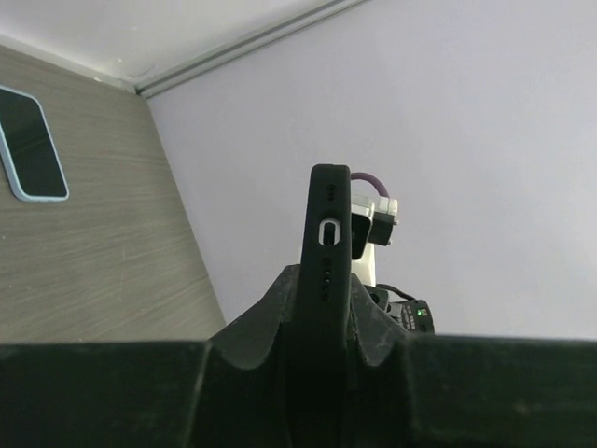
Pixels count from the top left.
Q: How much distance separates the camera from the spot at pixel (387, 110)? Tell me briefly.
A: Maybe 822 millimetres.
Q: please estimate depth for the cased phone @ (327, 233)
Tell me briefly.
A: Roughly 114 millimetres from the viewpoint.
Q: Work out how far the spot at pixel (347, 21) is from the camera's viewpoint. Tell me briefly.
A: Close to 821 millimetres.
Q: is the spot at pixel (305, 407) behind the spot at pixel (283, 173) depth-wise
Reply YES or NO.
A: NO.
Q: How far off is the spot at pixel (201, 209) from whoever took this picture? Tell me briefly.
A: Maybe 916 millimetres.
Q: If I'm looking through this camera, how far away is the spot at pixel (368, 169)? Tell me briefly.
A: Roughly 840 millimetres.
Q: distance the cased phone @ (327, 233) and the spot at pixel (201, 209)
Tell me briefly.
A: About 834 millimetres.
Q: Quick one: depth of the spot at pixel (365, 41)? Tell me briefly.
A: 818 millimetres from the camera.
